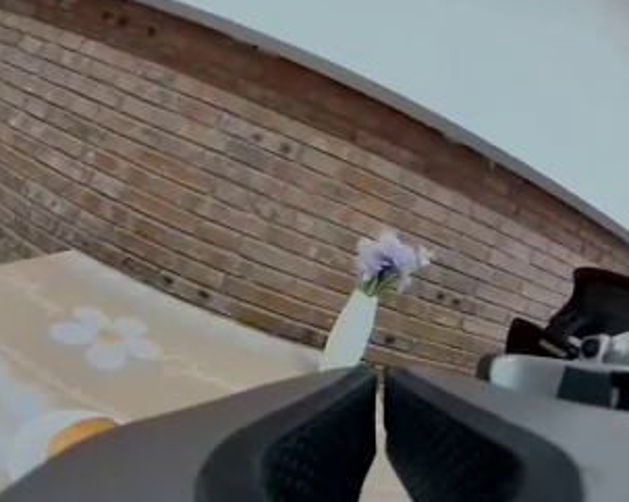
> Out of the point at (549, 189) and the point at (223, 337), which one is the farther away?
the point at (549, 189)
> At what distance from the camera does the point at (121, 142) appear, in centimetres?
84.7 cm
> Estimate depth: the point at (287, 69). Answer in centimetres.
82.5 cm
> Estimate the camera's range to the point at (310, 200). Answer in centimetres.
88.4 cm
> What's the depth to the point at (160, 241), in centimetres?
88.9 cm
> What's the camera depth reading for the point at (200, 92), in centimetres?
83.2 cm
